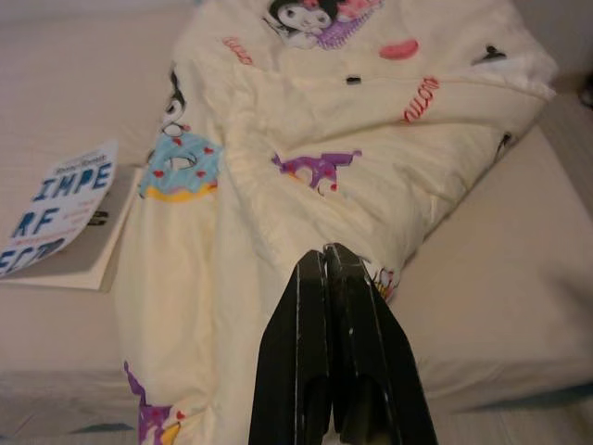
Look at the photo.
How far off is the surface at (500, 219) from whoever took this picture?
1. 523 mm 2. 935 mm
1
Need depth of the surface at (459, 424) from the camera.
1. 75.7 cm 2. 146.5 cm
1
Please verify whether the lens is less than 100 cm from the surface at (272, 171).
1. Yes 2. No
1
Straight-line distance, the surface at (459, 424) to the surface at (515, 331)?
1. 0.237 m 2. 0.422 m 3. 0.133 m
2
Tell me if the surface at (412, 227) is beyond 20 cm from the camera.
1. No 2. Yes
2
